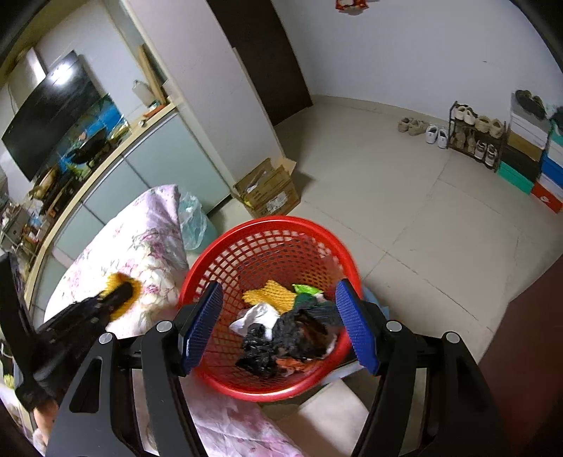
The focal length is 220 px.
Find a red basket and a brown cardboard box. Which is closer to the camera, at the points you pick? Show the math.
Red basket: pixel (286, 249), depth ≈ 28.9 cm
Brown cardboard box: pixel (272, 195), depth ≈ 107.5 cm
Depths: 28.9 < 107.5
Closer: red basket
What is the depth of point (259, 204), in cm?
105.6
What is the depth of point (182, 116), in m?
0.966
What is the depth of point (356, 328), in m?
0.082
